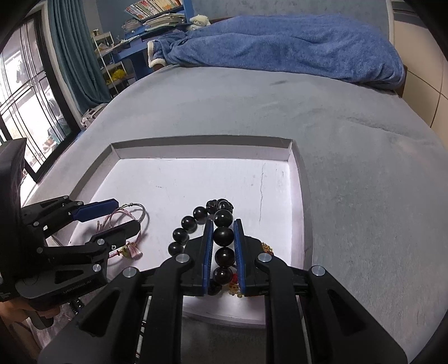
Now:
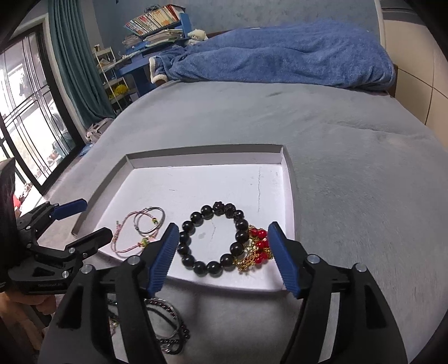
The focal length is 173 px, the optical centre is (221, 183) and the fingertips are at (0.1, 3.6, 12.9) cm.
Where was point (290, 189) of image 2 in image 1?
[300, 193]
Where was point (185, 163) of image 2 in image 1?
[177, 155]
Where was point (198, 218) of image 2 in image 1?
[191, 224]
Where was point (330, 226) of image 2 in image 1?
[342, 241]
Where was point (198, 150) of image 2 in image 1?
[193, 141]
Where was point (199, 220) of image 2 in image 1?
[192, 226]
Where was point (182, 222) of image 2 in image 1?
[173, 230]
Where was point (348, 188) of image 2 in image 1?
[361, 196]
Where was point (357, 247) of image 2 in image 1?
[368, 266]
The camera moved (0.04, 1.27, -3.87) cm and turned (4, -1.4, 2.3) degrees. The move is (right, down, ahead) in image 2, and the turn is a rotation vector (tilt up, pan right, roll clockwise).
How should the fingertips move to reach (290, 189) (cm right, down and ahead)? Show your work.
Same point in image 1: (300, 193)
Lens distortion: too large to triangulate
Depth ≈ 19.0 cm
Right of the camera ≈ 8.0 cm
Down from the camera ≈ 0.7 cm
From the fingertips = (right, down, depth) − fingertips = (8.0, 0.7, 19.0) − (0.1, 3.6, 12.9) = (7.9, -2.9, 6.1) cm
Between the fingers? no
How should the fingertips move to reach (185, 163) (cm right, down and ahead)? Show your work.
Same point in image 1: (177, 155)
Lens distortion: small
With the camera's turn undone = (177, 155) rotated by (-4, 1.4, -2.3) degrees = (181, 169)
Parallax in y = 169 − 163 = 6 px, too small to triangulate
Depth ≈ 28.4 cm
Right of the camera ≈ -6.1 cm
Down from the camera ≈ -3.4 cm
From the fingertips = (right, down, depth) − fingertips = (-6.1, -3.4, 28.4) − (0.1, 3.6, 12.9) = (-6.2, -7.0, 15.5) cm
Between the fingers? no
